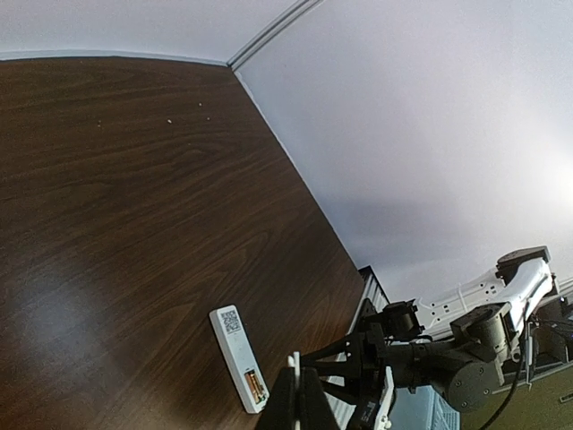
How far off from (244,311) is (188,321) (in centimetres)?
10.1

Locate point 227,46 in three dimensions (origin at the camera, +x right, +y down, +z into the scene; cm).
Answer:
(-17.1, -45.7, 67.2)

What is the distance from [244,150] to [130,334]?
17.43 inches

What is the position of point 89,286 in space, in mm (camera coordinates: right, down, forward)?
(-219, 66, 266)

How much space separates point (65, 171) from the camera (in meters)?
0.29

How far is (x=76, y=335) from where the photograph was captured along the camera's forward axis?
233 millimetres

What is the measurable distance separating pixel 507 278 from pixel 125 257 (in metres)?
0.63

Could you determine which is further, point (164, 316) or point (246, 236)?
point (246, 236)

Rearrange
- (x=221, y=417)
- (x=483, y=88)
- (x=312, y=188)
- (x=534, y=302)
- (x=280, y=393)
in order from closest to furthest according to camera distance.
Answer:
1. (x=280, y=393)
2. (x=221, y=417)
3. (x=534, y=302)
4. (x=483, y=88)
5. (x=312, y=188)

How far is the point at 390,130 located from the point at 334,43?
267mm

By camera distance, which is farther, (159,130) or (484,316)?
(159,130)

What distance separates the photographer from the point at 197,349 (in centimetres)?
34.0

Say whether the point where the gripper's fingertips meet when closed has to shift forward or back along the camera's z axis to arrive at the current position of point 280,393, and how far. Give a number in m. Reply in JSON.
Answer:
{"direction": "back", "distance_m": 0.018}

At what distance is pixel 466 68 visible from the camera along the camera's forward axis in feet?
1.87

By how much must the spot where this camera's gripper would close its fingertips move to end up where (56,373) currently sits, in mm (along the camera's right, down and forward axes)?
(-225, 87, 106)

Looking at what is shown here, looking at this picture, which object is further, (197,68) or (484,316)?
(197,68)

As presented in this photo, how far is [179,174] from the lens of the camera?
1.458 feet

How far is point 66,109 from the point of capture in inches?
12.20

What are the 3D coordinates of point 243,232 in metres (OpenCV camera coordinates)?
(-0.086, 0.014, 0.508)

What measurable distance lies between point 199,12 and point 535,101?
0.78 meters

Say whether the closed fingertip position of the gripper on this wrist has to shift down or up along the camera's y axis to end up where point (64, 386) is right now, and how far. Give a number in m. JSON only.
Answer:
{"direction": "down", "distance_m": 0.101}

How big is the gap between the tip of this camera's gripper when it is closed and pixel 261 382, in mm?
322

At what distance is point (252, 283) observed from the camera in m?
0.47

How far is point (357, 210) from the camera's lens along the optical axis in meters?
0.80

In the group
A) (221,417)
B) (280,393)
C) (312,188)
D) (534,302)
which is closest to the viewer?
(280,393)

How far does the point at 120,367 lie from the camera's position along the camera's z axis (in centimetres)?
25.5

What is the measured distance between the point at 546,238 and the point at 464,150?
34.2cm
